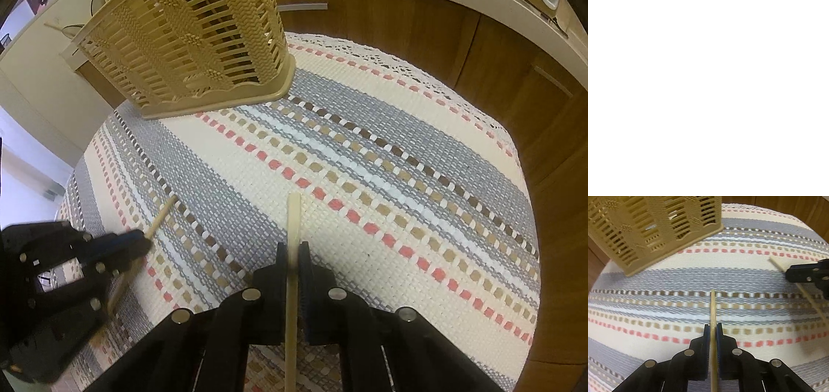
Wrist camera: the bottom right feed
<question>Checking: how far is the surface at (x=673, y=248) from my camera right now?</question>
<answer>17.4 centimeters</answer>
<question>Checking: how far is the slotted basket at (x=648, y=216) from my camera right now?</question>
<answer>11.4 centimeters</answer>
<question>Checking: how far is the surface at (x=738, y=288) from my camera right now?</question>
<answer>14.7 centimeters</answer>
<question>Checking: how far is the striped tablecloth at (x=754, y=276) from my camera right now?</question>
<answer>15.2 centimeters</answer>
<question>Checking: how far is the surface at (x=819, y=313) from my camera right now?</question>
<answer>12.0 centimeters</answer>
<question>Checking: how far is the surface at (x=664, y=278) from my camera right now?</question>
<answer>16.4 centimeters</answer>
